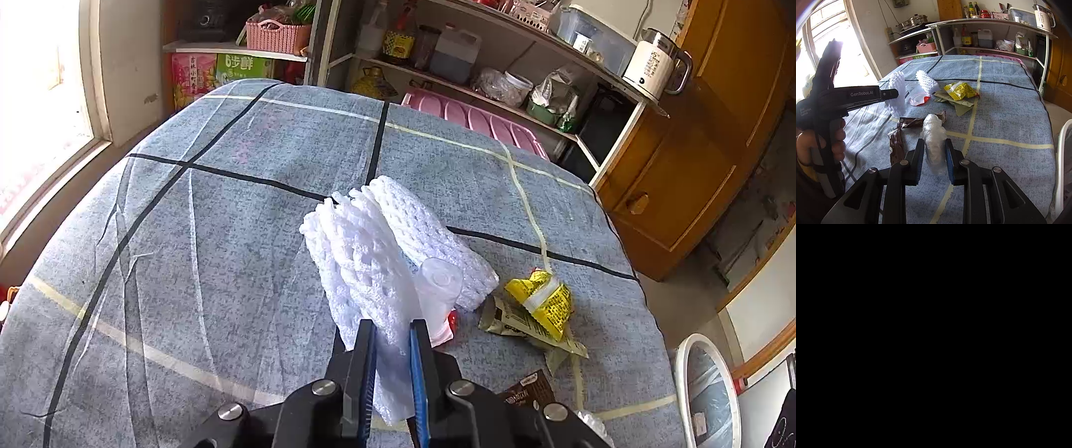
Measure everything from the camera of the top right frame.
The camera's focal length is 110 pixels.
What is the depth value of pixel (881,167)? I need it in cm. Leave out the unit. 13.7
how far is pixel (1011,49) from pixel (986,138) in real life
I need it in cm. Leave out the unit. 113.7
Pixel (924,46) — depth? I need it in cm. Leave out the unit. 92.4
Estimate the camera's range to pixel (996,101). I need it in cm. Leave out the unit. 17.3
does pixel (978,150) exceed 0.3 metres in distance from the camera No.
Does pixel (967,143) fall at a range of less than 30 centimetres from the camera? Yes.
